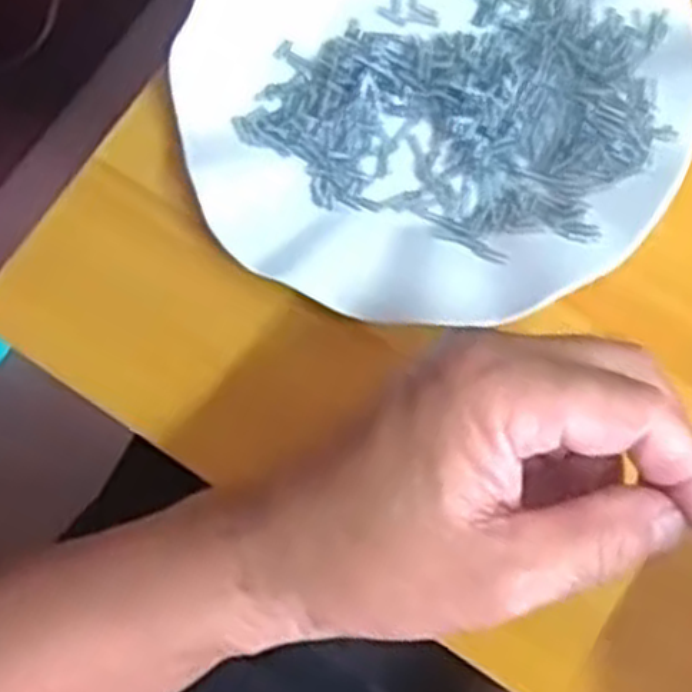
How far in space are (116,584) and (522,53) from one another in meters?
0.23

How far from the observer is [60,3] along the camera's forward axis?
867mm

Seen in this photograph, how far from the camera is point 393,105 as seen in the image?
0.40 metres

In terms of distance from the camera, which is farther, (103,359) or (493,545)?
(103,359)

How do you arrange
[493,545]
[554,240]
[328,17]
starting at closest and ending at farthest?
1. [493,545]
2. [554,240]
3. [328,17]

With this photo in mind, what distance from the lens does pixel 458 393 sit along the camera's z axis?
0.908ft

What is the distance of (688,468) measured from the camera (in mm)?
283

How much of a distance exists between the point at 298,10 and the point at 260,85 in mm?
34

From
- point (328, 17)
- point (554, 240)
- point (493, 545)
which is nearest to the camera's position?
point (493, 545)

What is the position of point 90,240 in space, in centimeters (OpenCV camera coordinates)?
(-9.0, -3.8, 40.5)

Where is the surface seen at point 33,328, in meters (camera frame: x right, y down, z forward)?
(-0.109, -0.006, 0.400)

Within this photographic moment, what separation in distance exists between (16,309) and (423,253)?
0.14m

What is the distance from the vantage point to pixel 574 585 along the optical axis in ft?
0.92

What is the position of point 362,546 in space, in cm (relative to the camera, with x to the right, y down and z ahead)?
(0.5, 5.2, 28.2)

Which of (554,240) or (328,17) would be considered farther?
(328,17)

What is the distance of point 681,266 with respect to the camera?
0.38m

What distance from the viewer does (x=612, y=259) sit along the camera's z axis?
368mm

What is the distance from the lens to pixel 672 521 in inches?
11.43

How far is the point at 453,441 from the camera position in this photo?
274 millimetres

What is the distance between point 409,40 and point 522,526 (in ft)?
0.68

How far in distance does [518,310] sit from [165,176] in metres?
0.14

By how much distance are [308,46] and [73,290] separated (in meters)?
0.13
